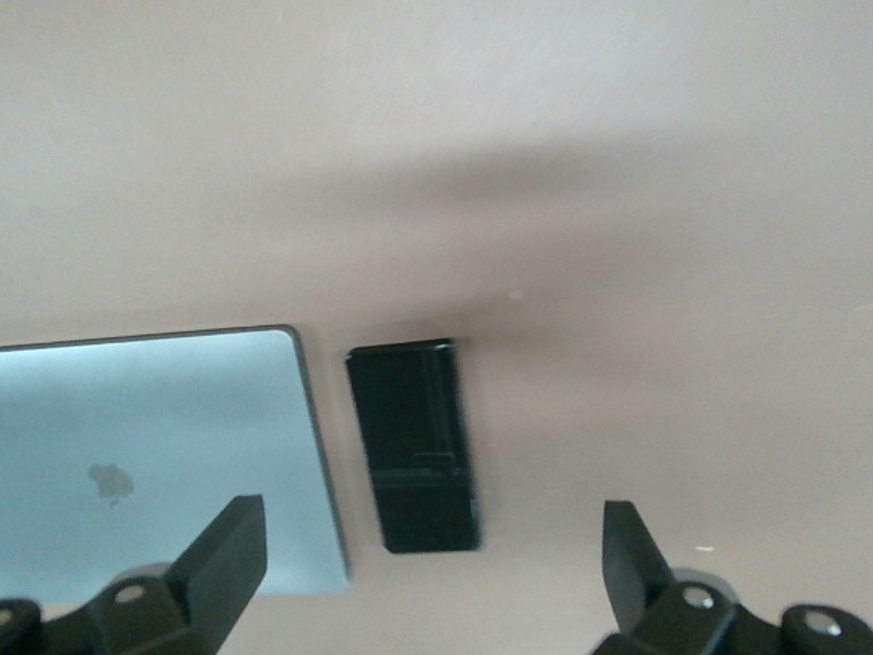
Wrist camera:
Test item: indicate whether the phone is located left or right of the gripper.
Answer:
Easy: left.
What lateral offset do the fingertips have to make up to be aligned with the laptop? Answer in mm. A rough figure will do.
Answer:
217 mm left to line up with the laptop.
